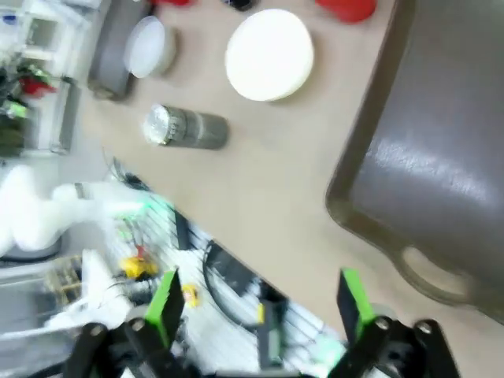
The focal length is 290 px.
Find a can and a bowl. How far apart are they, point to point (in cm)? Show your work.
Can: at (187, 128), depth ≈ 34.3 cm
Bowl: at (269, 53), depth ≈ 31.9 cm
Difference across the image ≈ 13.6 cm
Depth difference = 34.3 - 31.9 = 2.4 cm
Distance = sqrt(difference across the image^2 + depth difference^2) = sqrt(13.6^2 + 2.4^2) = 13.8 cm
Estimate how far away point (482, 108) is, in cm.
21.0
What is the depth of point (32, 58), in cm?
257.8
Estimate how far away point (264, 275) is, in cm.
38.7
